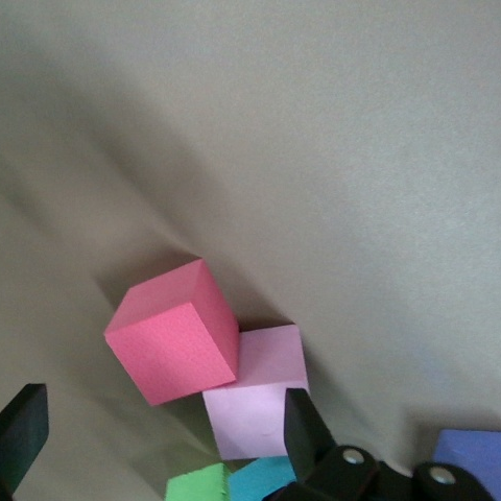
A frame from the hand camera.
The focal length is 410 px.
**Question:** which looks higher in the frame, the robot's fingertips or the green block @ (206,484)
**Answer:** The robot's fingertips.

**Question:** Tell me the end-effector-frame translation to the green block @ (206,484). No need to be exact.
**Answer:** 2 centimetres right, 15 centimetres down, 17 centimetres forward.

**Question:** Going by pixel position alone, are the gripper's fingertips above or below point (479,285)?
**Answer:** Below.

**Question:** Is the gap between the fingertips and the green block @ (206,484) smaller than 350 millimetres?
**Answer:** Yes.

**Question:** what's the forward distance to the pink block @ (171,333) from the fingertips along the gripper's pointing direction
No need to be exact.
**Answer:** 7 centimetres.

